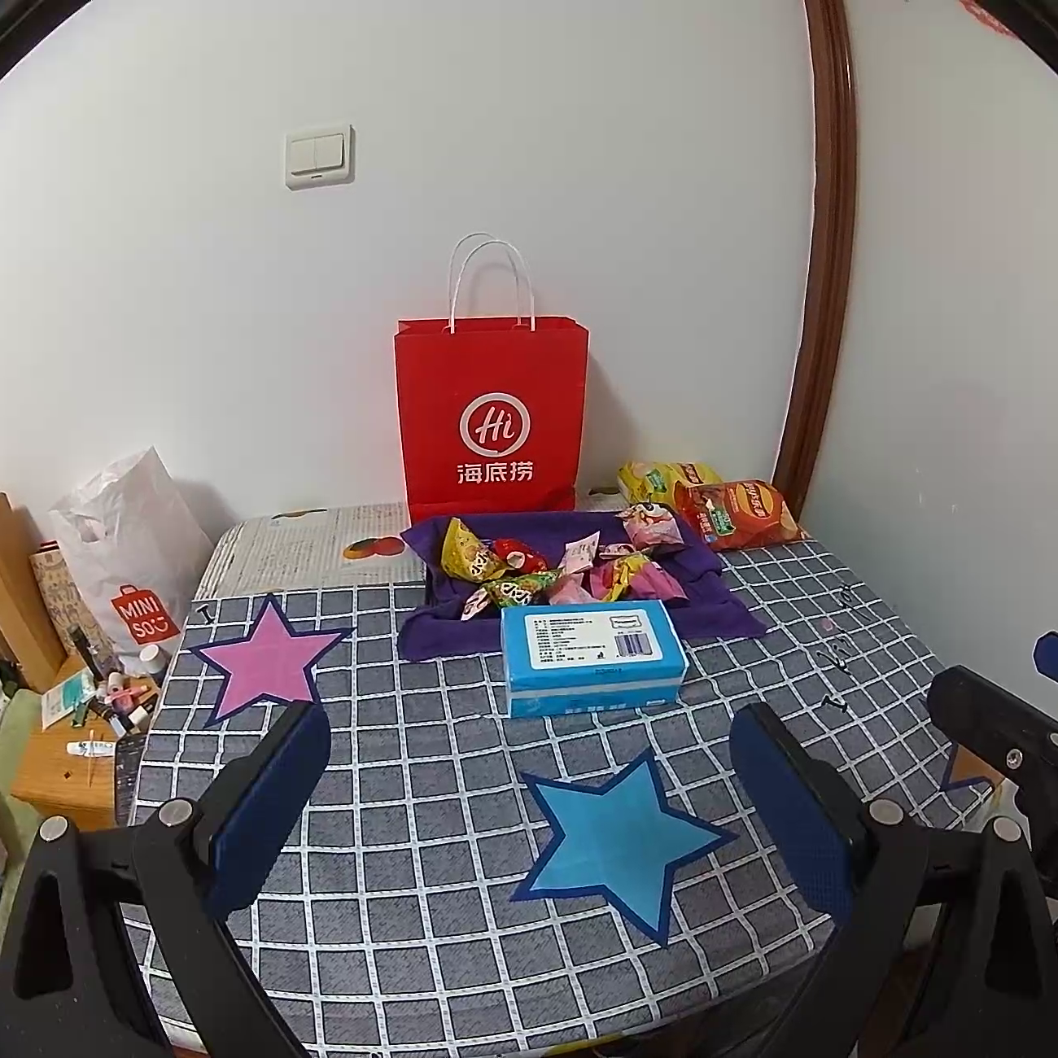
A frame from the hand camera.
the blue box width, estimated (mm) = 96
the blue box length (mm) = 156
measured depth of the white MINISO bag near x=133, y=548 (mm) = 500
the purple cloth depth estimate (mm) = 502
